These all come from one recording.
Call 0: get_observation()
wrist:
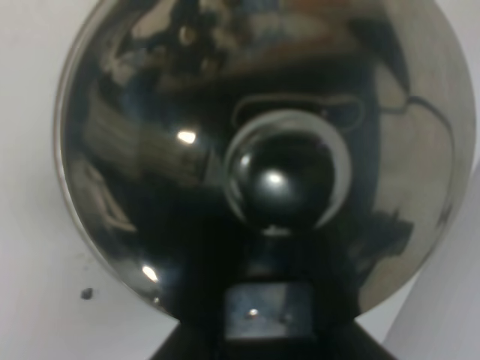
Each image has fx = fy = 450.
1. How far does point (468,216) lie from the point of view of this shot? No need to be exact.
46 cm
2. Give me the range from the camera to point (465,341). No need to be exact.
48 cm
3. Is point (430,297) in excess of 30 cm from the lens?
yes
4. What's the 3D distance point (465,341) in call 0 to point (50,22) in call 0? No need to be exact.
50 cm
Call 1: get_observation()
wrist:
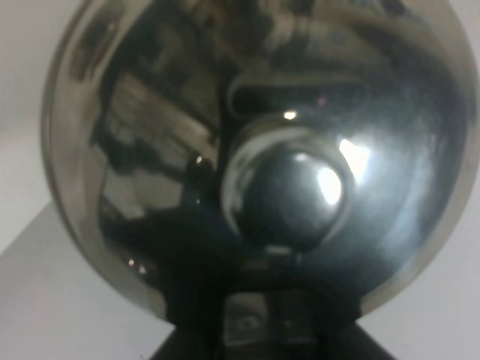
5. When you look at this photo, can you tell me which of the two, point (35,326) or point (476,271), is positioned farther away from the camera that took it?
point (35,326)
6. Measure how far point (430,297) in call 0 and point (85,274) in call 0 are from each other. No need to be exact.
40 cm
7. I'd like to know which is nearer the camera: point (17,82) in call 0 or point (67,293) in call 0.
point (17,82) in call 0
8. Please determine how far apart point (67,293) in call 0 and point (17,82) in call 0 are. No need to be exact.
13 cm
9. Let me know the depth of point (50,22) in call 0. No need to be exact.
18 cm
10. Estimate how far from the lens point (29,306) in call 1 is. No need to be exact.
33 cm
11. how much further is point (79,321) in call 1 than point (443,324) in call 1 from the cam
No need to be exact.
5 cm
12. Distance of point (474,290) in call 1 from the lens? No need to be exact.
28 cm
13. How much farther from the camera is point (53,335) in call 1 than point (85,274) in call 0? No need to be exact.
7 cm
